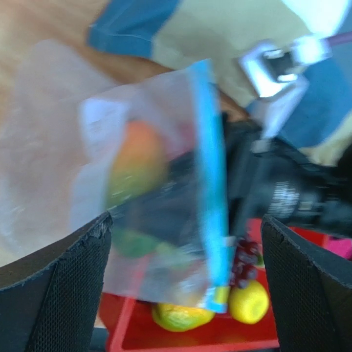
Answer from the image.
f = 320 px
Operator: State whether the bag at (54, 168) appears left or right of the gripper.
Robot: left
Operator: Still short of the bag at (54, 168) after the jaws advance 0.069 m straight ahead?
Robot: Yes.
